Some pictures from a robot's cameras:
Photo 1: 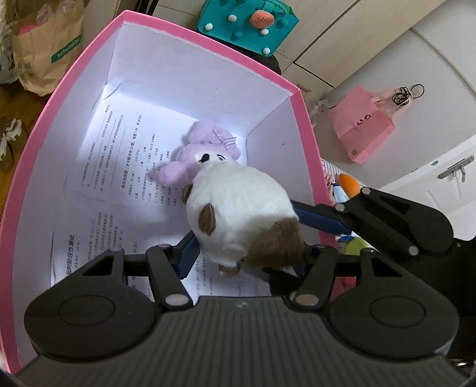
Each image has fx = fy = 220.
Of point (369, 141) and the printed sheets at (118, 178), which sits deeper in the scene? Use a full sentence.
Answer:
Checking point (369, 141) against the printed sheets at (118, 178), the farther from the camera turns out to be point (369, 141).
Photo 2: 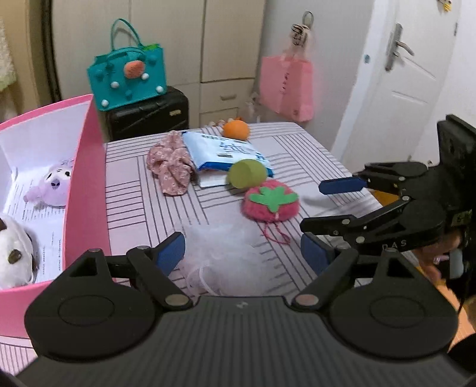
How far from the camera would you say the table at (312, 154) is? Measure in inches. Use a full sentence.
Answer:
The distance between the lens and the table at (312, 154) is 15.7 inches.
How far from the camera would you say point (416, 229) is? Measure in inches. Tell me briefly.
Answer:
The camera sees point (416, 229) at a depth of 4.9 inches.
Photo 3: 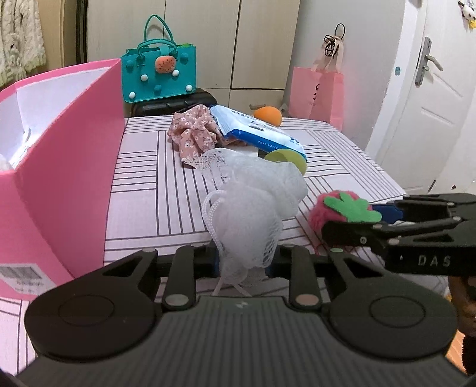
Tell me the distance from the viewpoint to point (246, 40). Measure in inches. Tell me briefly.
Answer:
The distance between the lens and point (246, 40) is 37.1 inches.
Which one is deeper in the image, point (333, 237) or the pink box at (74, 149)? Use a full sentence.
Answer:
Depth comparison of the pink box at (74, 149) and point (333, 237): the farther is point (333, 237).
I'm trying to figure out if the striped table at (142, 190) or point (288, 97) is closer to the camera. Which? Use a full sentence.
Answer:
Measured from the camera, the closer of the striped table at (142, 190) and point (288, 97) is the striped table at (142, 190).
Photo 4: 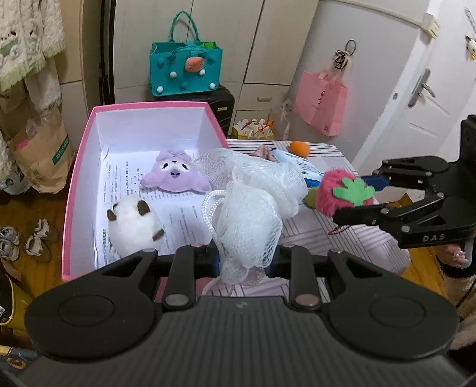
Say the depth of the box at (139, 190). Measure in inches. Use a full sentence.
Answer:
Looking through the camera, the box at (139, 190) is about 13.5 inches away.
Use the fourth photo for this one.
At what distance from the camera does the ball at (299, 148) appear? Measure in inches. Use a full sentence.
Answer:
The range from the camera to the ball at (299, 148) is 19.7 inches.
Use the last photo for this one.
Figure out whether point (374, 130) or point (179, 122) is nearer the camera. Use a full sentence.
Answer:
Comparing point (179, 122) and point (374, 130), the smaller distance from the camera belongs to point (179, 122).
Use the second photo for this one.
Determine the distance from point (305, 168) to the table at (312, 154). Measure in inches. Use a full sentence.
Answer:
The distance from point (305, 168) to the table at (312, 154) is 2.0 inches.
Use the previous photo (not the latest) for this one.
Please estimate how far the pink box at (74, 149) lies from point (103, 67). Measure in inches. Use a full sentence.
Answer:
Measured in 3D, the distance from the pink box at (74, 149) to point (103, 67) is 8.8 inches.
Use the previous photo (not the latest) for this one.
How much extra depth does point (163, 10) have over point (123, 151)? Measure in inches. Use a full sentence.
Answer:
From the camera, point (163, 10) is more distant than point (123, 151) by 17.2 inches.
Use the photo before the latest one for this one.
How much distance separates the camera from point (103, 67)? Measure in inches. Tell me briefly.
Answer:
The z-distance from the camera to point (103, 67) is 9.6 inches.
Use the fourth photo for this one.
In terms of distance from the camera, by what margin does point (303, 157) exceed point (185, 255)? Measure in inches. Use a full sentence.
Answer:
Along the optical axis, point (303, 157) lies beyond point (185, 255) by 16.2 inches.
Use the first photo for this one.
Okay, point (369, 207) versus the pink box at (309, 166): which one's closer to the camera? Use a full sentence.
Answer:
Weighing point (369, 207) against the pink box at (309, 166) for camera distance, the nearer is point (369, 207).
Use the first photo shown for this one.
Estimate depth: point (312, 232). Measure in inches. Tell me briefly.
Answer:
The distance between the lens and point (312, 232) is 7.0 inches.
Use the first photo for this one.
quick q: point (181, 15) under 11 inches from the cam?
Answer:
no
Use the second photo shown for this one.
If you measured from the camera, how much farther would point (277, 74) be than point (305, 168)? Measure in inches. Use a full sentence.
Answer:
The depth of point (277, 74) exceeds that of point (305, 168) by 22.7 inches.
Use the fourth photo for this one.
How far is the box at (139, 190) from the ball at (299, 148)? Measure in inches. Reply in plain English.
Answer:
Straight-line distance, the box at (139, 190) to the ball at (299, 148): 13.9 inches.
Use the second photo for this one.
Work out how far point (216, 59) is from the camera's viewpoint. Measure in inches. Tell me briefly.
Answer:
Along the camera's viewing axis, point (216, 59) is 40.3 inches out.
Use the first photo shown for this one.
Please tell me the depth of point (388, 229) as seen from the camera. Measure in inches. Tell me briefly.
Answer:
The z-distance from the camera to point (388, 229) is 4.8 inches.
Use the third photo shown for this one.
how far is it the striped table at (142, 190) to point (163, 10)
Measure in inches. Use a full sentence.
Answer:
The distance separating the striped table at (142, 190) and point (163, 10) is roughly 36.5 inches.
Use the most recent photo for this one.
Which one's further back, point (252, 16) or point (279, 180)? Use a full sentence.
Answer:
Checking point (252, 16) against point (279, 180), the farther from the camera turns out to be point (252, 16).
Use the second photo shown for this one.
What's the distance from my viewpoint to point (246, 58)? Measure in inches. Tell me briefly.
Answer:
Point (246, 58) is at a depth of 43.6 inches.
